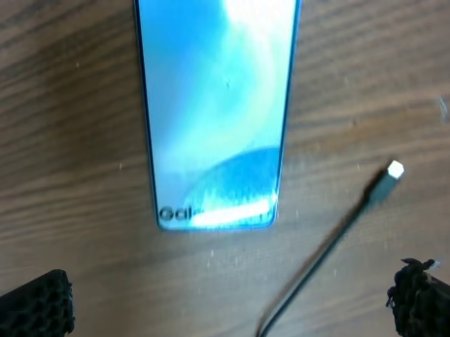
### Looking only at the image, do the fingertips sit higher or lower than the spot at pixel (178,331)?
Higher

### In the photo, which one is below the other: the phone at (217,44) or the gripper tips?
The gripper tips

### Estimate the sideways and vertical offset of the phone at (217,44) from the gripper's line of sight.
2 mm left, 62 mm up

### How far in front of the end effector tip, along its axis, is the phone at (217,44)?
Roughly 92 mm

